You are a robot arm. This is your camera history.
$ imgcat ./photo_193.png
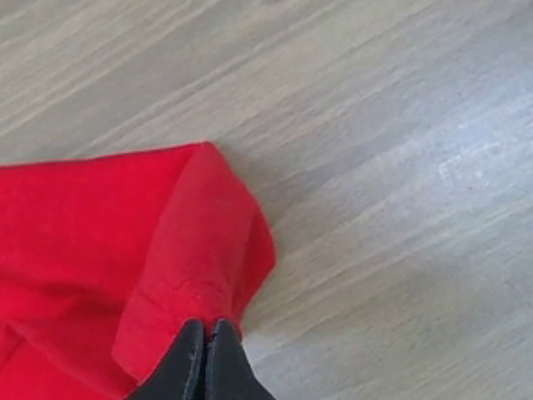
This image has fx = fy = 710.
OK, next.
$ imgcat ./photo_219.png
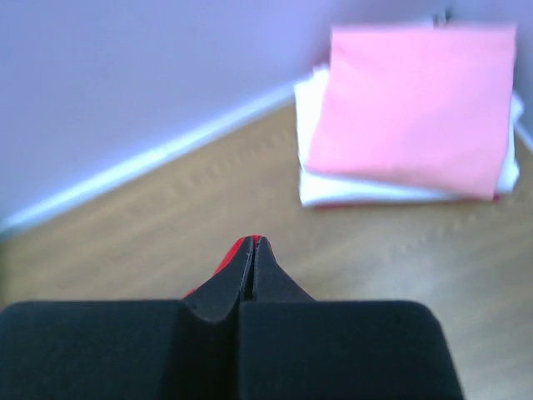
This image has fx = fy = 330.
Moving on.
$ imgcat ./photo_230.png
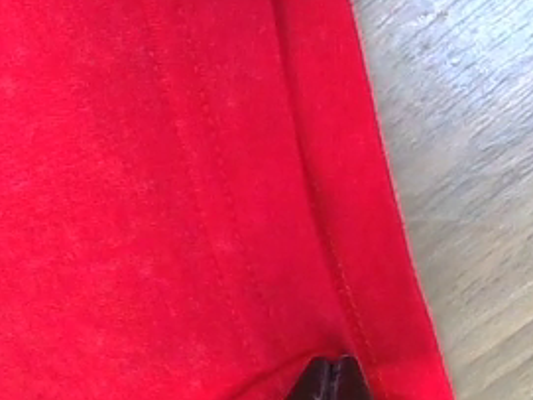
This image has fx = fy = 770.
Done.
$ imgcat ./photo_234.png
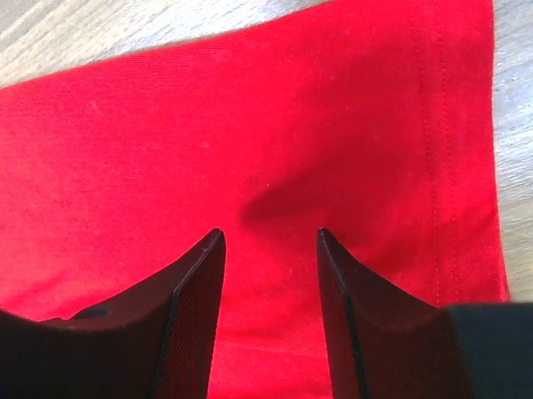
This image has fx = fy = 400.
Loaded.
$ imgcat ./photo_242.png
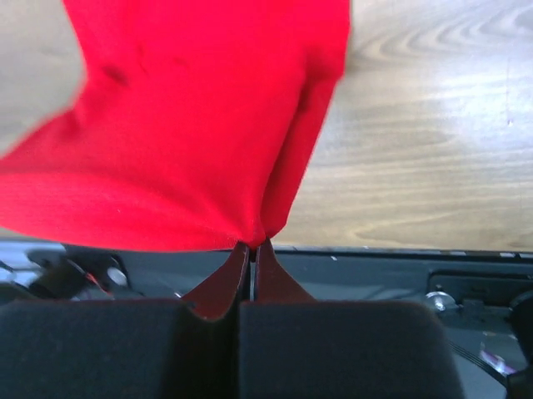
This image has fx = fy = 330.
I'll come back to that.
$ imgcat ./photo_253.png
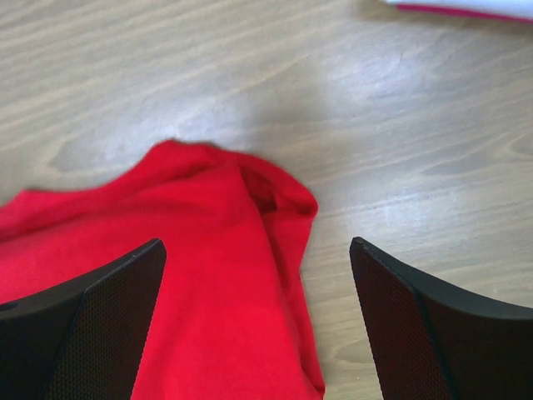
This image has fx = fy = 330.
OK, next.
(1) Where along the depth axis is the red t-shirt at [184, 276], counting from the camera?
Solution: Maybe 23.1 cm.
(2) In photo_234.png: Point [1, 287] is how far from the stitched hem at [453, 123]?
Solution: roughly 24.1 cm
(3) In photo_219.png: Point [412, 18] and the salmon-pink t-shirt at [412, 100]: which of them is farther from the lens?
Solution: The more distant is point [412, 18].
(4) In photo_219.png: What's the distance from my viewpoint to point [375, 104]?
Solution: 42.0 cm.
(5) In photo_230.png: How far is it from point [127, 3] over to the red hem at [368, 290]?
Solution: It's about 6.4 cm.
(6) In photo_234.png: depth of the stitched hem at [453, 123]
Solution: 12.3 cm or so.
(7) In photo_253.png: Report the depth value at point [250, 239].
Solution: It's 21.9 cm away.
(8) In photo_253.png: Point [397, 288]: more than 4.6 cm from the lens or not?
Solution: yes
